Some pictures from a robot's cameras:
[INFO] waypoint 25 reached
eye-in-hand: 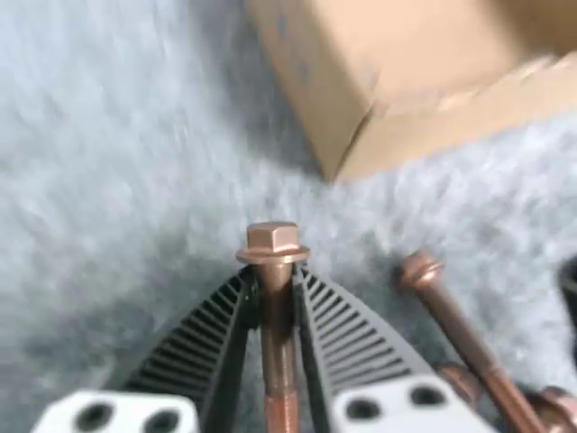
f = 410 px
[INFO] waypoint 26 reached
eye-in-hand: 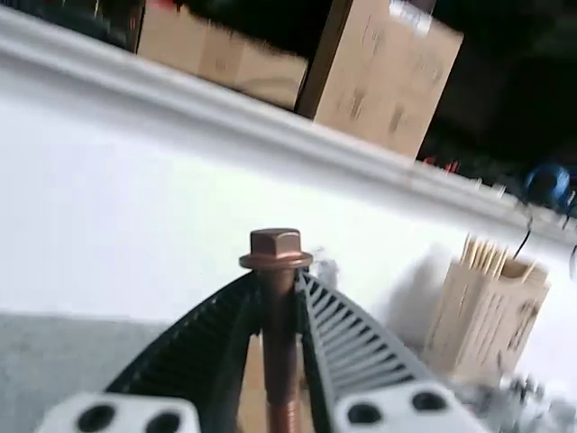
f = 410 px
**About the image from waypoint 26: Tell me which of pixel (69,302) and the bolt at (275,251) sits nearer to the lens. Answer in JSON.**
{"result": "bolt at (275,251)"}

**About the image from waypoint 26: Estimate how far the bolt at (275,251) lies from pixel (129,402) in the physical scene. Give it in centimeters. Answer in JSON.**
{"result_cm": 5.6}

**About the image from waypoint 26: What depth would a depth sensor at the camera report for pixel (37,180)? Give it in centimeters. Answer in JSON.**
{"result_cm": 42.2}

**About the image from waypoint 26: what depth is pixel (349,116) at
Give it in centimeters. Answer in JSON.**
{"result_cm": 57.1}

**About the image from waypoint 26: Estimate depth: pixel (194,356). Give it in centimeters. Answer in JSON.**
{"result_cm": 9.0}

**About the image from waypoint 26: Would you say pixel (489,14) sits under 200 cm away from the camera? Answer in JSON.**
{"result": true}

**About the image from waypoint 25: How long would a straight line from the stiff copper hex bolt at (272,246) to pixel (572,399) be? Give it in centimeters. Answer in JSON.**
{"result_cm": 11.5}

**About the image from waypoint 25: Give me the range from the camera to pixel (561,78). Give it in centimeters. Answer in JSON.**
{"result_cm": 14.8}

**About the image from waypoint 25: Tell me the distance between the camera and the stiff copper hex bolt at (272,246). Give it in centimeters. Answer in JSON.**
{"result_cm": 11.9}

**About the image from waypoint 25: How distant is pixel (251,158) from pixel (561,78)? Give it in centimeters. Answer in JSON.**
{"result_cm": 11.9}

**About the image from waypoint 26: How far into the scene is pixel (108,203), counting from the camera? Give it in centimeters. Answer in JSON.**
{"result_cm": 46.1}

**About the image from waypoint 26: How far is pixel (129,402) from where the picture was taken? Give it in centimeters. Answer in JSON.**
{"result_cm": 7.3}

